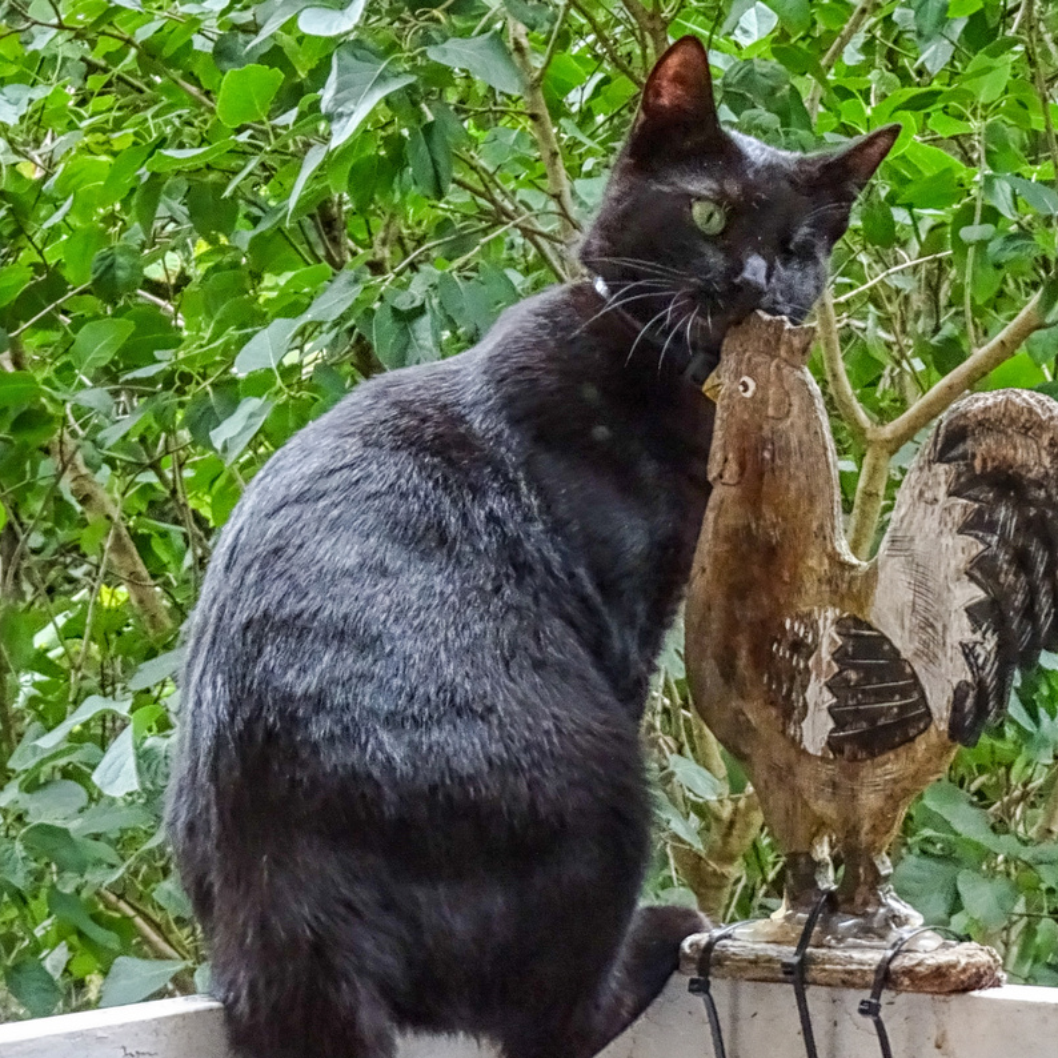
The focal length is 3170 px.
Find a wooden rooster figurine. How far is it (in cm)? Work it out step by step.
Pixel: (880, 622)
Edge pixels: (784, 929), (966, 397)
Apparent size = √((966 - 784)² + (929 - 397)²) = 562 px
Physical size ≈ 26.0 cm
Depth = focal length · physical size / apparent size = 3170 · 26.0 / 562 = 146.7 cm
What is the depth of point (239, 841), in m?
1.443
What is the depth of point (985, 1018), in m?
1.489
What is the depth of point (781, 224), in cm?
168.2
